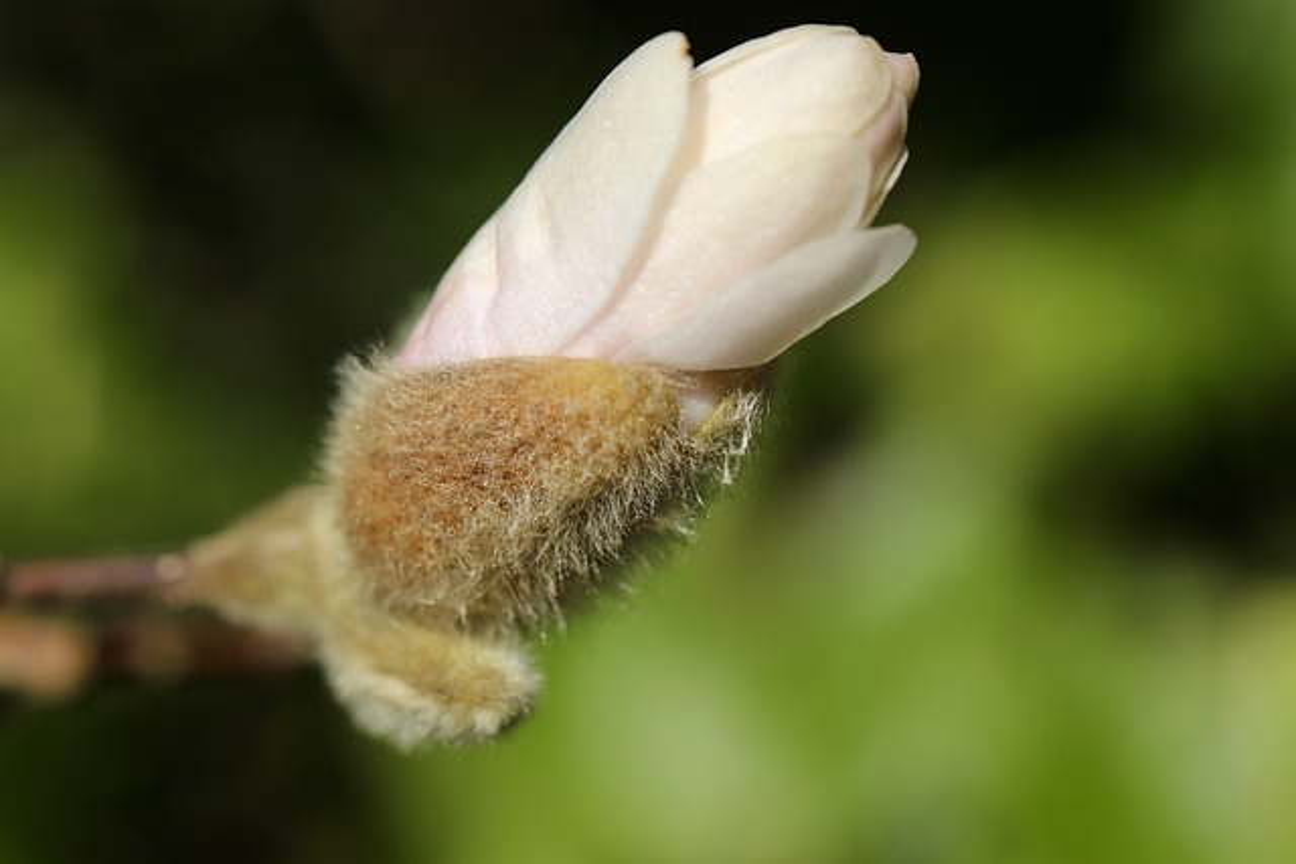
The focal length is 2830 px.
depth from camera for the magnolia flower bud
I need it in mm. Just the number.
124
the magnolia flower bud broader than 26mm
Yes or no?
No.
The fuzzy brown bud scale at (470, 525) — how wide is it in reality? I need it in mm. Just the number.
17
